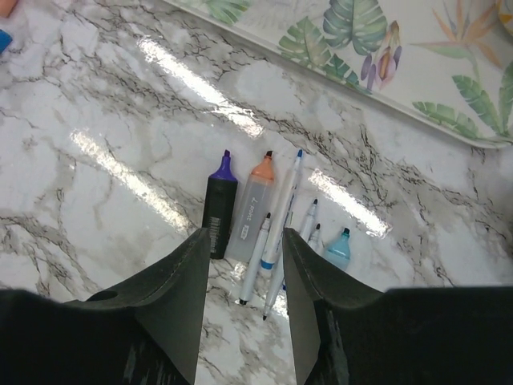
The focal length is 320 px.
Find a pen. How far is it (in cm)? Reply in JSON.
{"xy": [246, 290], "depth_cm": 28.9}
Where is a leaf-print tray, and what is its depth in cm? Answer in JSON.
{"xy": [434, 59], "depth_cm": 27.3}
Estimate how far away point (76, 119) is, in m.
0.310
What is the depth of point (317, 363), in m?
0.066
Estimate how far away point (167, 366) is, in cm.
8.0
